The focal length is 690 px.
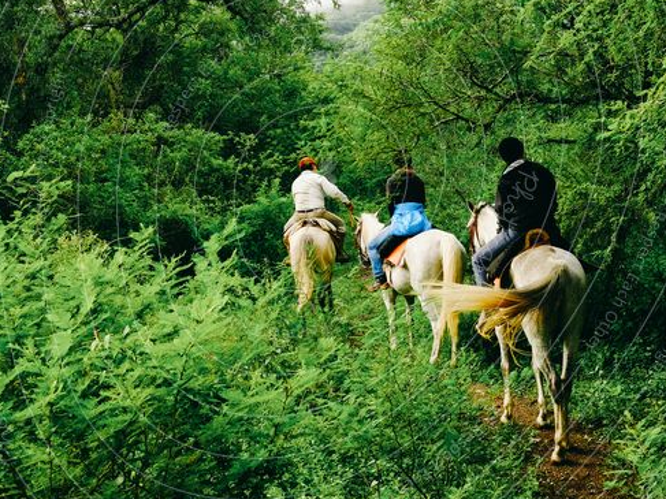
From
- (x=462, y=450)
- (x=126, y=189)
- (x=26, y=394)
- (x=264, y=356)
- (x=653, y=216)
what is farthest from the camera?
(x=126, y=189)

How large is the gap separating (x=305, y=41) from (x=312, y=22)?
35 centimetres

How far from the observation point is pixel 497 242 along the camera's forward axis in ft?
24.0

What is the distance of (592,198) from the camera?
25.0 ft

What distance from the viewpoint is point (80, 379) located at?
11.6 feet

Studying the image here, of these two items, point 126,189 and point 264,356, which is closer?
point 264,356

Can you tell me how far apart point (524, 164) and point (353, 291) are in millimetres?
5940

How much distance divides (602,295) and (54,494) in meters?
7.31

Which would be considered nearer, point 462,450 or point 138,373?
point 138,373

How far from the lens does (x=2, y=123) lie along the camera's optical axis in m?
11.1

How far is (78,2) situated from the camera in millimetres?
11492

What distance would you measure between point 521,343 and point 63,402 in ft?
22.8

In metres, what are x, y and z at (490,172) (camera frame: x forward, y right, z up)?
(9.23, 2.09, 1.02)

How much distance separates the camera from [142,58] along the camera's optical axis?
39.4 ft

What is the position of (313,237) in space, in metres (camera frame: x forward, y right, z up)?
(10.42, -0.29, 0.19)

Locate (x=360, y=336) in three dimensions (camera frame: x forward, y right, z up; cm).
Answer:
(1049, 41, -132)

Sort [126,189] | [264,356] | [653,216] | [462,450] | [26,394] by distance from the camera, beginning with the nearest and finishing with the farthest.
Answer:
[26,394]
[264,356]
[462,450]
[653,216]
[126,189]

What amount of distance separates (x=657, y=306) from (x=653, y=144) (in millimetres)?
3783

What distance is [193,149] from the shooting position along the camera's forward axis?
1100 cm

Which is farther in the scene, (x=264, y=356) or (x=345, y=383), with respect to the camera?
(x=345, y=383)

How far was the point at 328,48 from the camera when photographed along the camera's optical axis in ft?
41.5

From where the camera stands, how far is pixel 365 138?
9169mm

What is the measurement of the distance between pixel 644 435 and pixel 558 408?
1979 mm
